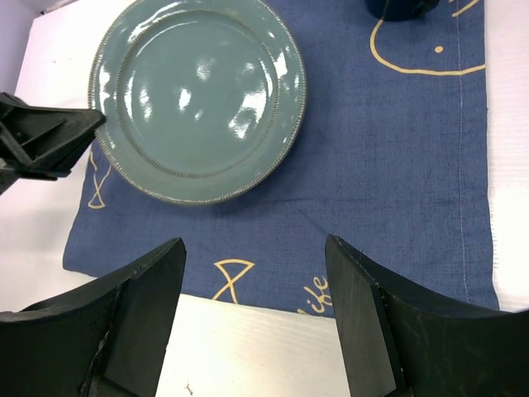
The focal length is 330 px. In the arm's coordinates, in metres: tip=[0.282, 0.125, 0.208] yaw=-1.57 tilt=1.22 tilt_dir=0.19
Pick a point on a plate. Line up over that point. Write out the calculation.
Plate: at (197, 84)
Going straight down, the gripper lands at: (350, 272)
Offset right in the picture ≈ -0.119 m
Offset up in the picture ≈ 0.189 m
Picture right, in the arm's axes = (cos(yaw), sin(yaw)) = (cos(-1.57), sin(-1.57)) = (0.001, -1.000)
Picture up, in the arm's axes = (-sin(yaw), cos(yaw)) = (1.000, 0.001)
Move = offset right × picture right + offset up × picture up = -0.119 × (0.001, -1.000) + 0.189 × (1.000, 0.001) = (0.189, 0.119) m
Target = tip + move = (0.282, 0.125) + (0.189, 0.119) = (0.471, 0.244) m
Distance to move = √(0.189² + 0.119²) = 0.223 m
Lined up before moving (within 0.02 m)? 0.223 ≥ 0.02, so no
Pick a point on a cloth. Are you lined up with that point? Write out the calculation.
Cloth: at (383, 171)
Going straight down, the gripper lands at: (350, 272)
Offset right in the picture ≈ 0.040 m
Offset up in the picture ≈ 0.091 m
Picture right, in the arm's axes = (cos(yaw), sin(yaw)) = (cos(-1.57), sin(-1.57)) = (0.001, -1.000)
Picture up, in the arm's axes = (-sin(yaw), cos(yaw)) = (1.000, 0.001)
Move = offset right × picture right + offset up × picture up = 0.040 × (0.001, -1.000) + 0.091 × (1.000, 0.001) = (0.091, -0.040) m
Target = tip + move = (0.282, 0.125) + (0.091, -0.040) = (0.373, 0.085) m
Distance to move = √(0.091² + (-0.040)²) = 0.099 m
Lined up (within 0.02 m)? 0.099 ≥ 0.02, so no
